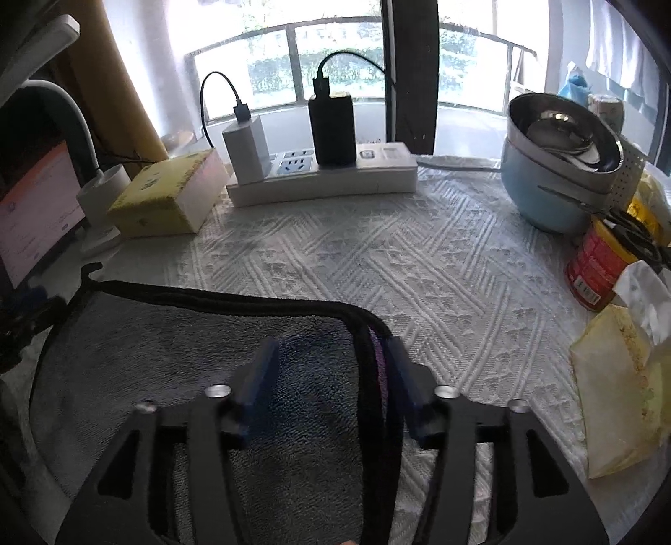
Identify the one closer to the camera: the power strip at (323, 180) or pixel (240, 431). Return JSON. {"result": "pixel (240, 431)"}
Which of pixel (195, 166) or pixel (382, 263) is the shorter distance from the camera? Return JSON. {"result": "pixel (382, 263)"}
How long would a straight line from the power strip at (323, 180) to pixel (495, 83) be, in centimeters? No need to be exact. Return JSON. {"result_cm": 197}
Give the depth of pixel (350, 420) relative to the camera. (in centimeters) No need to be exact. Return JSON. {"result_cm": 11}
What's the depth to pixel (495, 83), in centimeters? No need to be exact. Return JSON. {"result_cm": 118}
